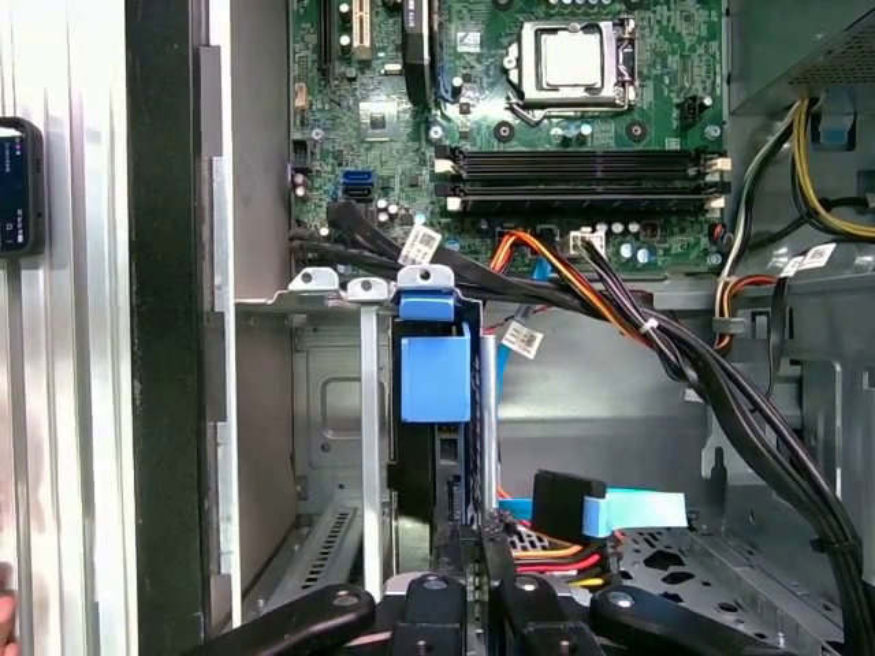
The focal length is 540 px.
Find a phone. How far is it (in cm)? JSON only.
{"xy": [22, 192], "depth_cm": 30.7}
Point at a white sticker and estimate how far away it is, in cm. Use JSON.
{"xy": [524, 340], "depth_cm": 26.7}
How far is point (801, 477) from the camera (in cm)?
20.2
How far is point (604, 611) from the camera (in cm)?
10.1
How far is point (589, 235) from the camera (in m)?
0.28
